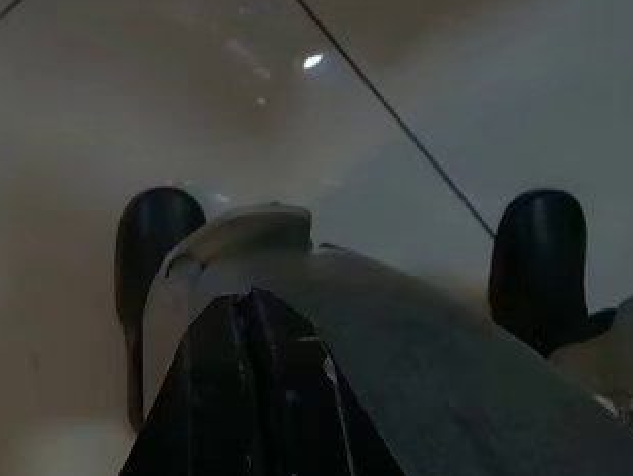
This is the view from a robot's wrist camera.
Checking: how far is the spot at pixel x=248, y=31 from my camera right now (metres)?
0.595
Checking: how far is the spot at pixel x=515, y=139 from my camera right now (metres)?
0.649
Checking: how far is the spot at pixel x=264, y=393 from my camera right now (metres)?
0.085
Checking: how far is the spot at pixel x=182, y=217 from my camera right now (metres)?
0.582
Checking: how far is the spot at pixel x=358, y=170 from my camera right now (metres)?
0.623
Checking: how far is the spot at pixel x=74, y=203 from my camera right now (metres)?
0.577
